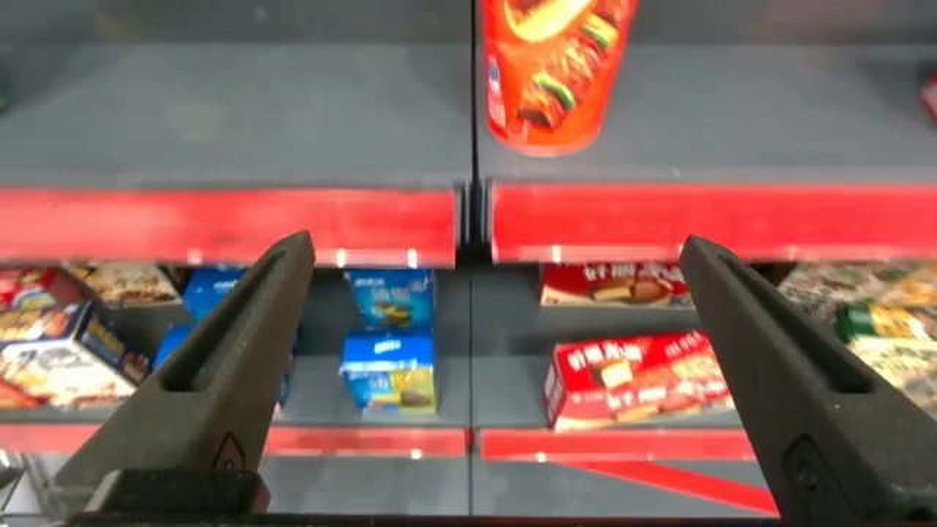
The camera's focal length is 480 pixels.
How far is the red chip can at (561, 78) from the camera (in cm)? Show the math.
Physical size ~ 6.5 cm
Edges: (486, 78), (614, 78)
Size in pixels = 614 - 486 = 128 px
Distance from the camera = focal length * physical size / size in pixels = 480 * 6.5 / 128 = 24.4 cm
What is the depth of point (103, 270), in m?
0.619
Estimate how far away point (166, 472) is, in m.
0.062
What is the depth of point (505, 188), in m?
0.257
